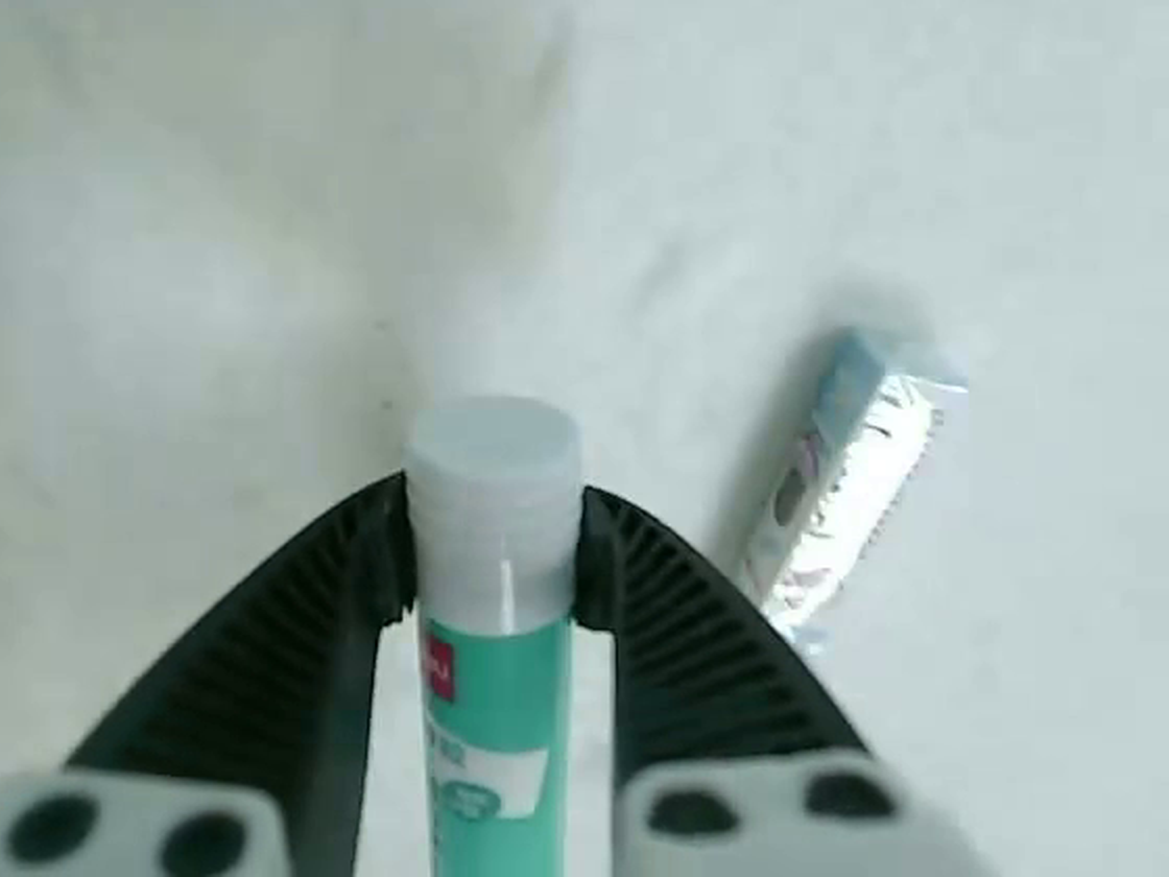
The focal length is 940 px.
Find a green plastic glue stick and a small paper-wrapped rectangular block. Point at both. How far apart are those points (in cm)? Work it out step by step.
Green plastic glue stick: pixel (497, 658), depth ≈ 12.4 cm
Small paper-wrapped rectangular block: pixel (846, 489), depth ≈ 16.1 cm
Offset across the image ≈ 6.1 cm
Depth offset = 16.1 − 12.4 = 3.7 cm
Distance = √(offset across the image² + depth offset²) = √(6.1² + 3.7²) = 7.1 cm
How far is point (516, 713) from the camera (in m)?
0.126
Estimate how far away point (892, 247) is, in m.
0.156
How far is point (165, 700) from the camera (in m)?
0.090
